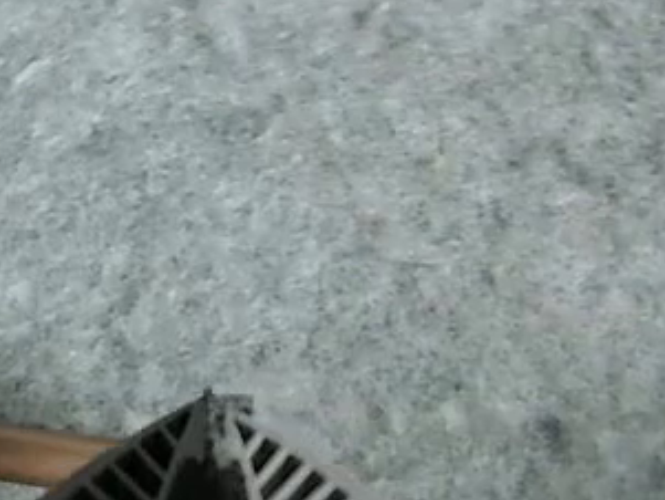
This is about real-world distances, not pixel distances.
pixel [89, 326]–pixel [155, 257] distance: 19 mm
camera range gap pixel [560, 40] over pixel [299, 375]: 39 mm
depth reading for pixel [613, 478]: 196 mm
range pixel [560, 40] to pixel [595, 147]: 26 mm
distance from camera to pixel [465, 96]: 220 mm
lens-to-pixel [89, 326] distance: 185 mm
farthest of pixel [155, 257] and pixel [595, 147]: pixel [595, 147]
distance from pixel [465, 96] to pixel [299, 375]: 73 mm
